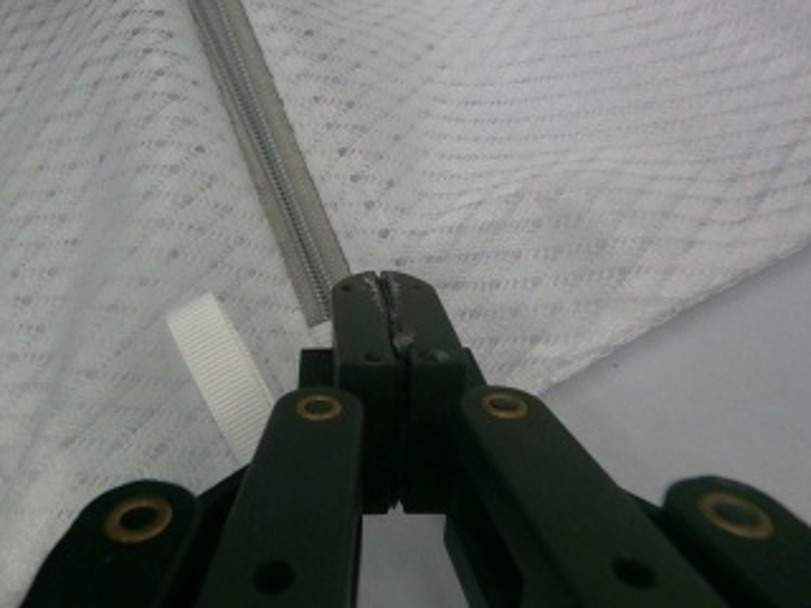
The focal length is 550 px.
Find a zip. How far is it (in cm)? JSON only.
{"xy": [272, 165], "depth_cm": 13.2}
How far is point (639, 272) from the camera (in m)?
0.108
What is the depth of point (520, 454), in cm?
6.1
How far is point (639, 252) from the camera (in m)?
0.109
